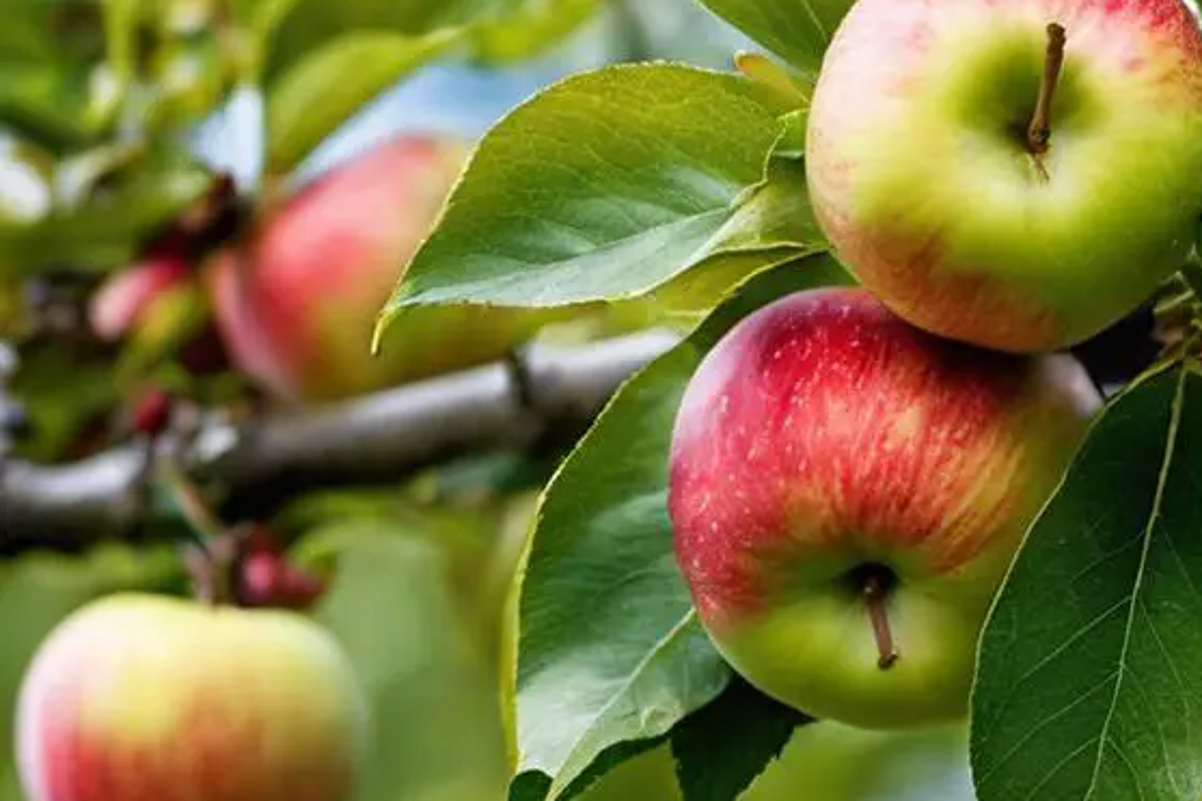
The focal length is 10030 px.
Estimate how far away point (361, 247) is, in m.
1.969
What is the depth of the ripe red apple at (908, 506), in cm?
158.4
